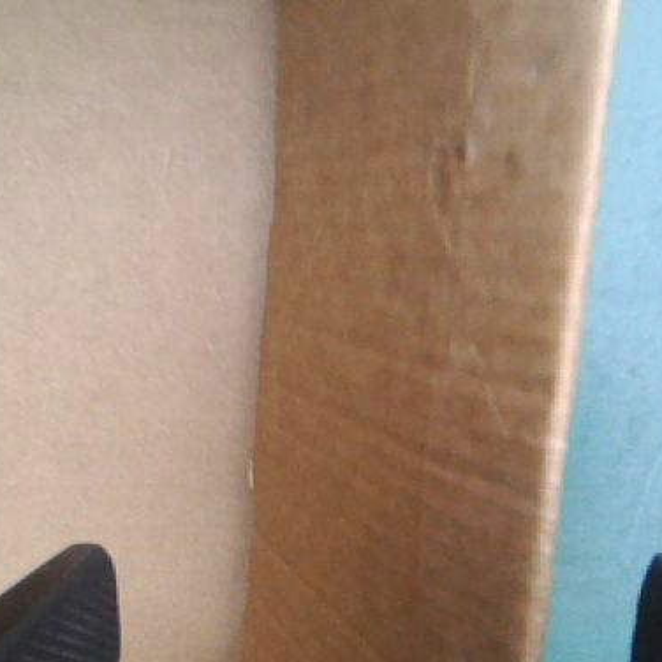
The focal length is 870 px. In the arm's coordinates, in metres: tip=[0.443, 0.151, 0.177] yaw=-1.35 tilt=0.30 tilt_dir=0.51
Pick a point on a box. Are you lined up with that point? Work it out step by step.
Box: pixel (39, 220)
Going straight down, the gripper lands at: (404, 487)
Error right in the image ≈ -0.089 m
Error up in the image ≈ 0.062 m
Image right, in the arm's axes = (cos(yaw), sin(yaw)) = (cos(-1.35), sin(-1.35)) = (0.219, -0.976)
Image up, in the arm's axes = (-sin(yaw), cos(yaw)) = (0.976, 0.219)
Move = error right · image right + error up · image up = -0.089 · (0.219, -0.976) + 0.062 · (0.976, 0.219) = (0.041, 0.100) m
Target = tip + move = (0.443, 0.151) + (0.041, 0.100) = (0.484, 0.251) m
Length of the move = √(0.041² + 0.100²) = 0.108 m
Lined up (within 0.02 m)? 0.108 ≥ 0.02, so no
